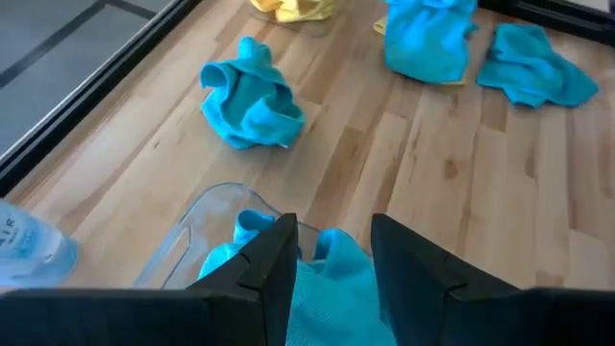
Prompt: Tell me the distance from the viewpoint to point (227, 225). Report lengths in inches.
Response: ~13.9 inches

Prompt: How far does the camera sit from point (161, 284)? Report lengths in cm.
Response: ~31.8 centimeters

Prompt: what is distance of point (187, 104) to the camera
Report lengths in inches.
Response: ~17.0 inches

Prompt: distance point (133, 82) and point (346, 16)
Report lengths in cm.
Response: ~37.3 centimeters

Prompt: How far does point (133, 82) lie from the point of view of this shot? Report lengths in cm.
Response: ~44.2 centimeters

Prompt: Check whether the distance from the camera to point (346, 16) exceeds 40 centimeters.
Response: yep

